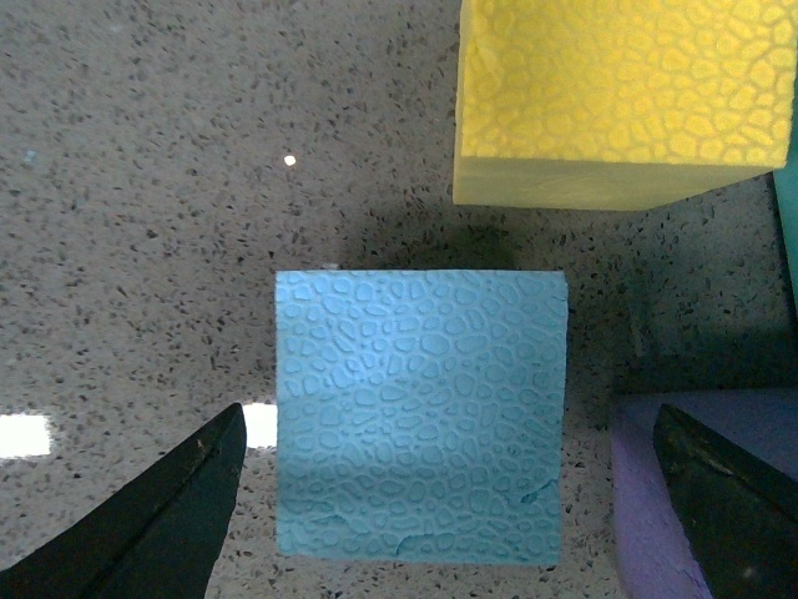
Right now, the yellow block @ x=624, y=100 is 7 centimeters from the gripper tips.
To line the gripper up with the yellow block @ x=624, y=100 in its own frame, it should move 3 centimeters right and 6 centimeters up.
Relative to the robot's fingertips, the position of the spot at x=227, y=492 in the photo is lower.
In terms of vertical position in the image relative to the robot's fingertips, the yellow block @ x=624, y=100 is further up.
